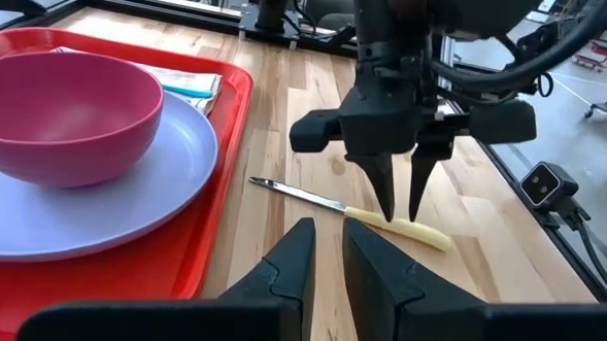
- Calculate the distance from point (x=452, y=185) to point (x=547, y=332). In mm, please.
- ~434 mm
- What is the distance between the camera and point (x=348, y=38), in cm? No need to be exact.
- It's 73 cm away.
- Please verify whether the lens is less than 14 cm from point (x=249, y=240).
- No.
